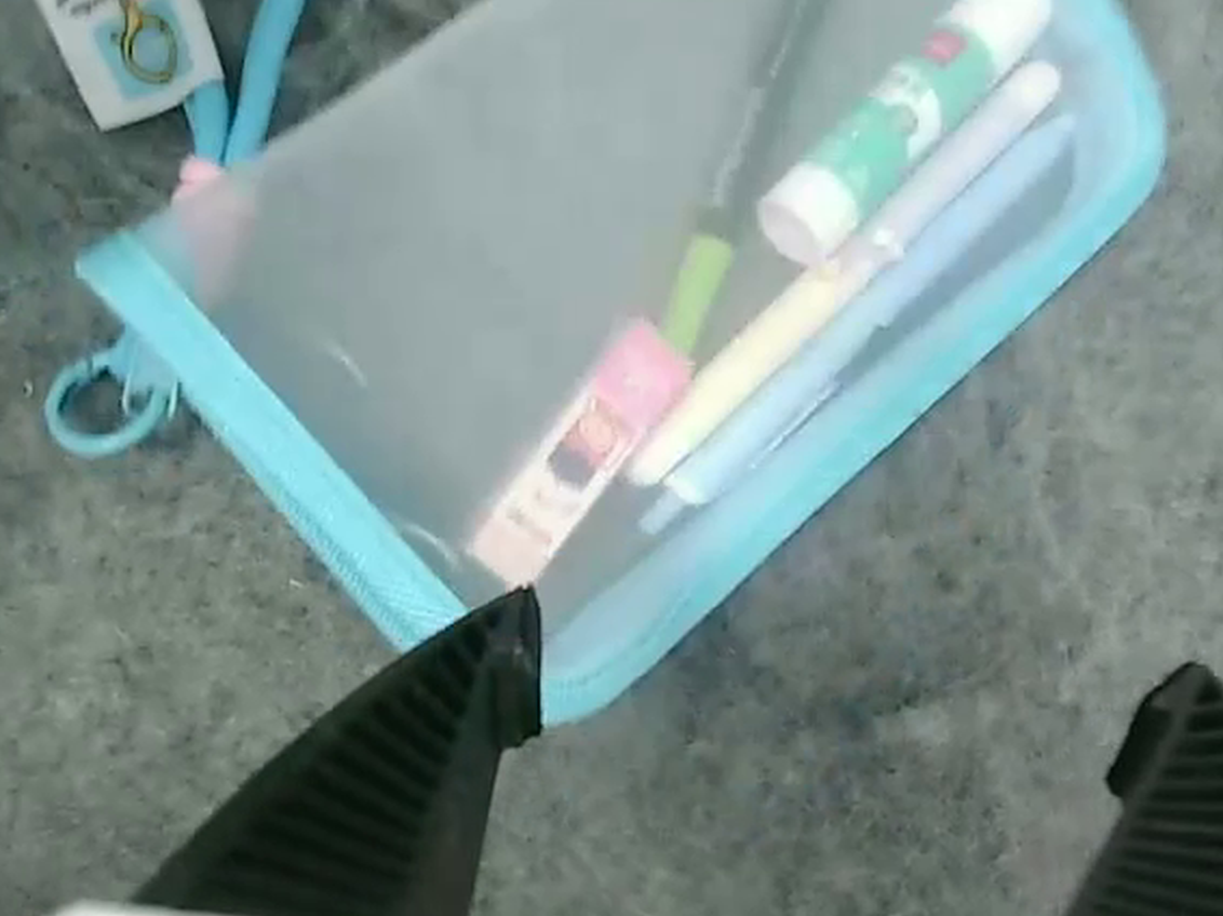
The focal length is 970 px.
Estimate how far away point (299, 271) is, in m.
0.20
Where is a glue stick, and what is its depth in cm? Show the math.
Location: (934, 89)
Edge pixels: (880, 85), (937, 141)
Size in pixels = √((937 − 880)² + (141 − 85)²) = 80 px
Physical size ≈ 1.8 cm
Distance from the camera = focal length × physical size ÷ size in pixels = 970 × 1.8 ÷ 80 = 21.8 cm
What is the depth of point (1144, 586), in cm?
25.3
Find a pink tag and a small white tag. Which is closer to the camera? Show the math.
Pink tag: pixel (640, 376), depth ≈ 21.4 cm
Small white tag: pixel (126, 20), depth ≈ 18.7 cm
Depths: 18.7 < 21.4
Answer: small white tag
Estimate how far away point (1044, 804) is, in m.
0.24
